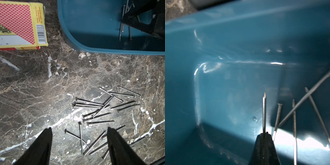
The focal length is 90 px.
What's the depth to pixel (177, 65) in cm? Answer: 13.9 centimeters
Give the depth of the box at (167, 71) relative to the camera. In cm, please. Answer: 13.4 centimeters
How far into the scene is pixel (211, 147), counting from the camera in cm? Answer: 16.6 centimeters
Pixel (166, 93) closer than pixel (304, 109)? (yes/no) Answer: No
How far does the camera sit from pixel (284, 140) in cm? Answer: 9.7 centimeters
